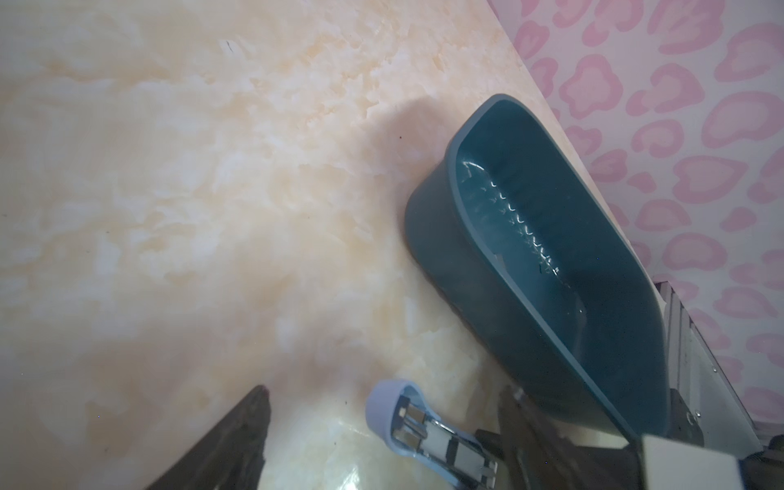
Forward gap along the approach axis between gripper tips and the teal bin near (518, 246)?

182 mm

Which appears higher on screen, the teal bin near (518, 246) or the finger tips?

the teal bin near (518, 246)

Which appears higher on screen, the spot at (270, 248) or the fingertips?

the spot at (270, 248)

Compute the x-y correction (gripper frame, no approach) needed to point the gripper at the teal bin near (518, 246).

right 141 mm, then down 37 mm

